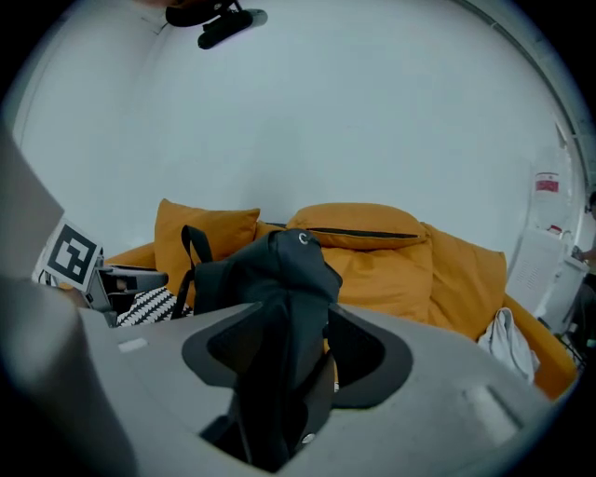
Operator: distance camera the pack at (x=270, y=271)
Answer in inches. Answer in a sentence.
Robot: In this image, the depth of the pack at (x=270, y=271) is roughly 6.4 inches.
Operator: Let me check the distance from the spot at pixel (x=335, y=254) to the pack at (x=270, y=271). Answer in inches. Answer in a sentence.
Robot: Measured in 3D, the distance from the spot at pixel (x=335, y=254) to the pack at (x=270, y=271) is 7.5 inches.
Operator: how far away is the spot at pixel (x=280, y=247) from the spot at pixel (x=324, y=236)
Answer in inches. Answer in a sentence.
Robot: The vector from the spot at pixel (x=324, y=236) to the spot at pixel (x=280, y=247) has a length of 6.9 inches.
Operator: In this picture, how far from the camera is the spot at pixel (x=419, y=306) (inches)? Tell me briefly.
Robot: The depth of the spot at pixel (x=419, y=306) is 7.8 inches.
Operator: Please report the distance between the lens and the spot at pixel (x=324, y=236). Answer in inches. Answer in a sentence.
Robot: From the viewpoint of this photo, the spot at pixel (x=324, y=236) is 12.5 inches away.
